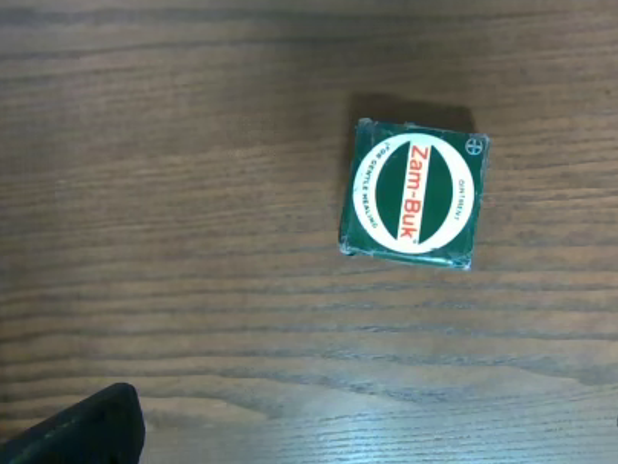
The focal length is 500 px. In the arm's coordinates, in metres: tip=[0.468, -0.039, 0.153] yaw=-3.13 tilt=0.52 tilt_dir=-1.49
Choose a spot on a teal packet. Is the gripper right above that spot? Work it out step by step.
Teal packet: at (412, 207)
Where the gripper would land: (385, 321)
Gap right in the picture ≈ 0.012 m
Gap up in the picture ≈ 0.056 m
Picture right, in the arm's axes = (cos(yaw), sin(yaw)) = (cos(-3.13), sin(-3.13)) = (-1.000, -0.012)
Picture up, in the arm's axes = (-sin(yaw), cos(yaw)) = (0.012, -1.000)
Move = gap right · picture right + gap up · picture up = 0.012 · (-1.000, -0.012) + 0.056 · (0.012, -1.000) = (-0.011, -0.056) m
New position = tip + move = (0.468, -0.039) + (-0.011, -0.056) = (0.457, -0.095) m
Length of the move = √((-0.011)² + (-0.056)²) = 0.057 m
Lined up (within 0.02 m)? 0.057 ≥ 0.02, so no
